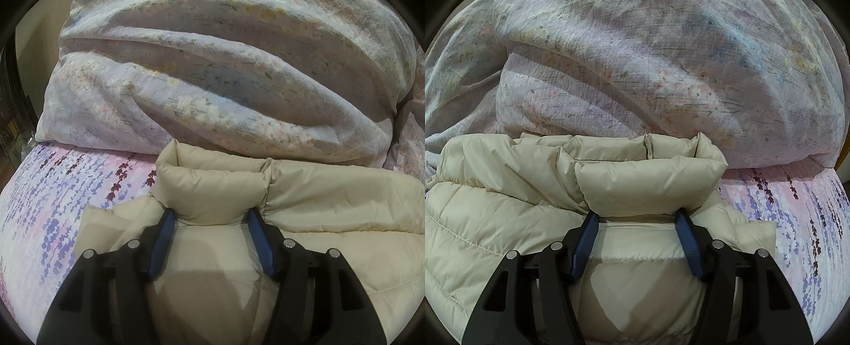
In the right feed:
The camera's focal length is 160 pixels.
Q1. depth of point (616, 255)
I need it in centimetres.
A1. about 8.7 cm

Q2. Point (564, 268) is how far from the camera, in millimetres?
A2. about 61 mm

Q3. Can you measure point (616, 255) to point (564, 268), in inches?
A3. about 1.4 in

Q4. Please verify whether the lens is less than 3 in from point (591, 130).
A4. no

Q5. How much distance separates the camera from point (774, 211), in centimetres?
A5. about 12.0 cm

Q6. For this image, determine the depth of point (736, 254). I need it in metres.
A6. about 0.067 m

